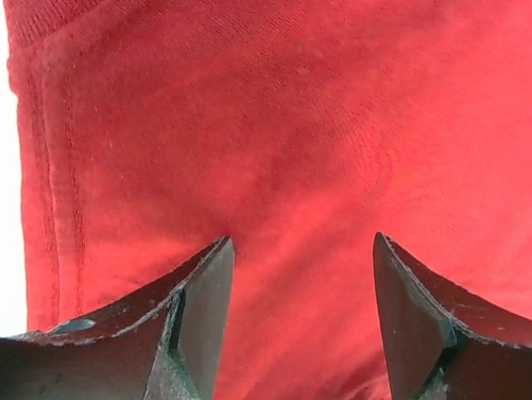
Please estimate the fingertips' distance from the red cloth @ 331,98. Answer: I estimate 0.053 m.
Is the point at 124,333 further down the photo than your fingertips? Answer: Yes.
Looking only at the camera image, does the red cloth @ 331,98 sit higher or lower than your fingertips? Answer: In the camera image, the red cloth @ 331,98 appears higher than the fingertips.
